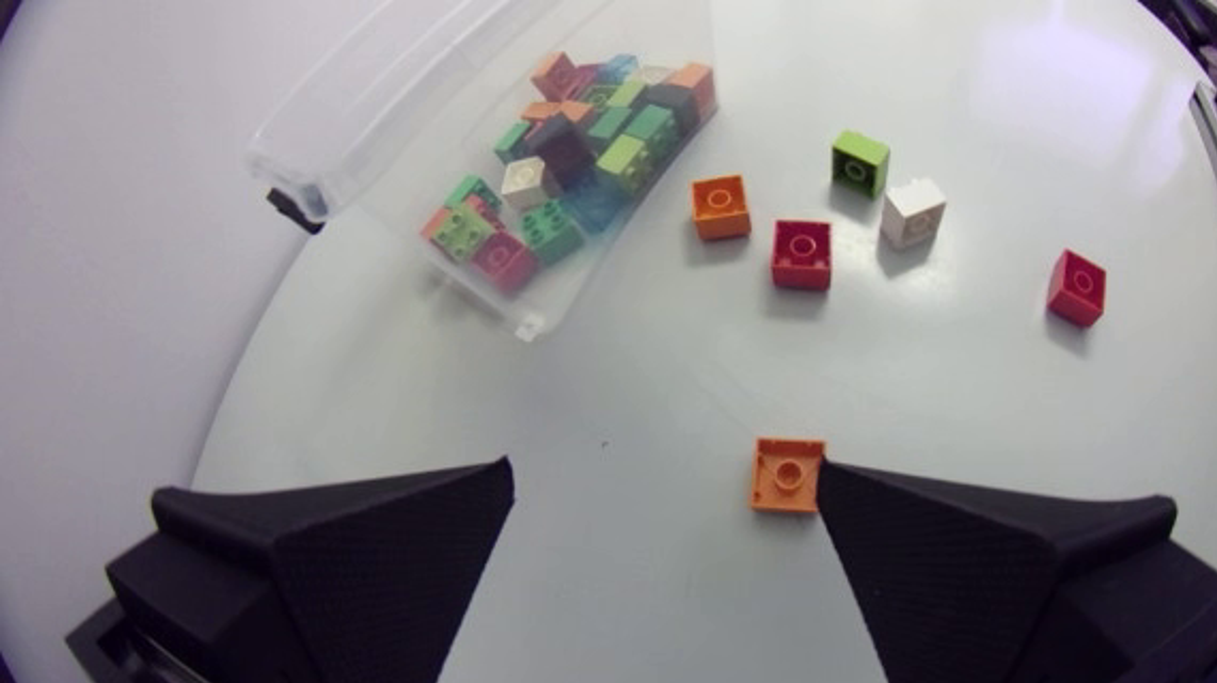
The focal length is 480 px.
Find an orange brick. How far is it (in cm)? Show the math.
Position in the image: (784, 457)
Edge pixels: (785, 510), (789, 439)
Apparent size = √((789 - 785)² + (510 - 439)²) = 71 px
Physical size ≈ 3.2 cm
Distance = focal length · physical size / apparent size = 480 · 3.2 / 71 = 21.6 cm
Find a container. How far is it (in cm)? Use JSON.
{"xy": [391, 126], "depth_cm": 12.7}
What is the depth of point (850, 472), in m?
0.094
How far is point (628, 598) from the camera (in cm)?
21.4
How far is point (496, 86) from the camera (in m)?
0.167
